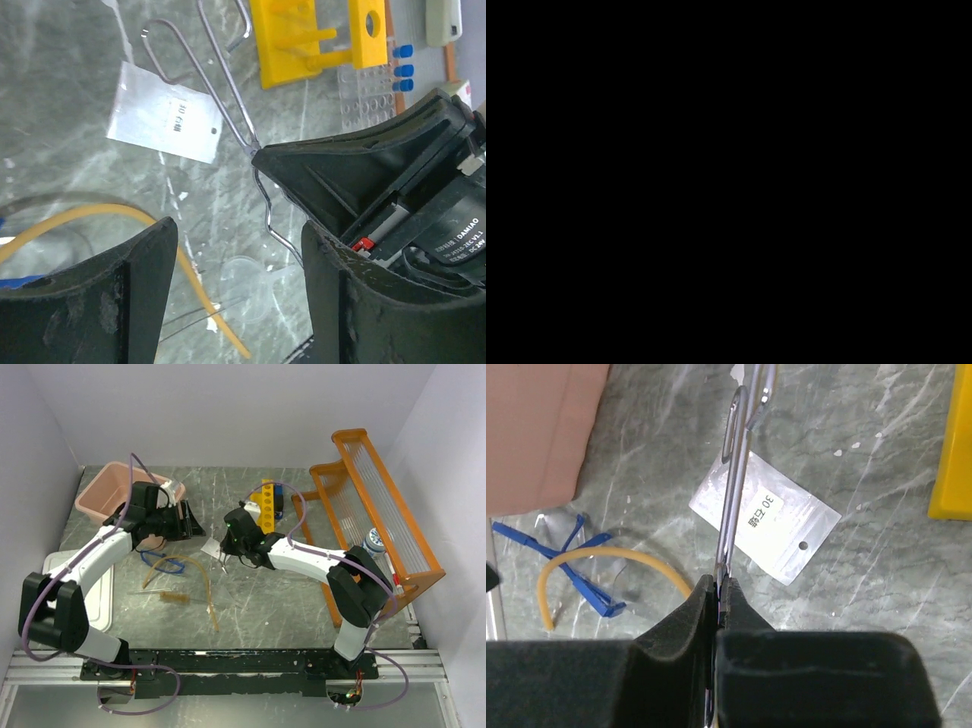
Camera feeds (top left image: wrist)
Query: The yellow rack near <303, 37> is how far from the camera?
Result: About 0.291 metres
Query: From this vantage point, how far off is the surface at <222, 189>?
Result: About 0.318 metres
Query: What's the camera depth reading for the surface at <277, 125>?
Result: About 0.349 metres
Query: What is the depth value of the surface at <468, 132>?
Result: About 0.149 metres
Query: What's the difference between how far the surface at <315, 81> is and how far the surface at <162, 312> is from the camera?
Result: About 0.251 metres
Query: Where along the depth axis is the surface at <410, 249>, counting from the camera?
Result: About 0.198 metres
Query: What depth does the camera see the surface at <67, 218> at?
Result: About 0.224 metres
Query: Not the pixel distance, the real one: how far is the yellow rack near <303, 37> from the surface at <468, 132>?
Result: About 0.184 metres
